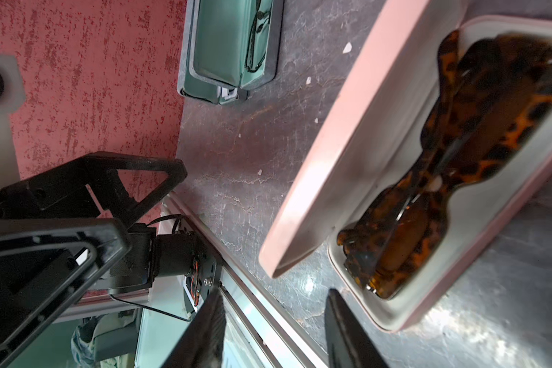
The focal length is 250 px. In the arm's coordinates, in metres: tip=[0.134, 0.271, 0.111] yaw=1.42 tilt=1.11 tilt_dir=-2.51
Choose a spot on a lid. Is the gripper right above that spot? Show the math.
Lid: at (385, 88)
Going straight down, the gripper lands at: (397, 280)
Error right in the picture ≈ 0.036 m (measured in the arm's xy plane; from this camera angle, the point appears left of the landing spot)
Error up in the picture ≈ 0.080 m
Picture right, in the arm's axes = (cos(yaw), sin(yaw)) = (cos(1.42), sin(1.42)) = (0.150, 0.989)
Picture up, in the arm's axes = (-sin(yaw), cos(yaw)) = (-0.989, 0.150)
Move = error right * picture right + error up * picture up = 0.036 * (0.150, 0.989) + 0.080 * (-0.989, 0.150) = (-0.074, 0.048) m
Goal = tip + move = (0.134, 0.271) + (-0.074, 0.048) = (0.060, 0.319) m
Length of the move = sqrt((-0.074)^2 + 0.048^2) = 0.088 m
Lined up (within 0.02 m)? 0.088 >= 0.02, so no
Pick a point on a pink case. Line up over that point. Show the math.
Pink case: at (417, 10)
Going straight down, the gripper lands at: (397, 280)
Error right in the picture ≈ 0.054 m
Error up in the picture ≈ 0.099 m
Picture right, in the arm's axes = (cos(yaw), sin(yaw)) = (cos(1.42), sin(1.42)) = (0.150, 0.989)
Picture up, in the arm's axes = (-sin(yaw), cos(yaw)) = (-0.989, 0.150)
Move = error right * picture right + error up * picture up = 0.054 * (0.150, 0.989) + 0.099 * (-0.989, 0.150) = (-0.090, 0.068) m
Goal = tip + move = (0.134, 0.271) + (-0.090, 0.068) = (0.044, 0.339) m
Length of the move = sqrt((-0.090)^2 + 0.068^2) = 0.113 m
Lined up before the move (within 0.02 m)? 0.113 >= 0.02, so no
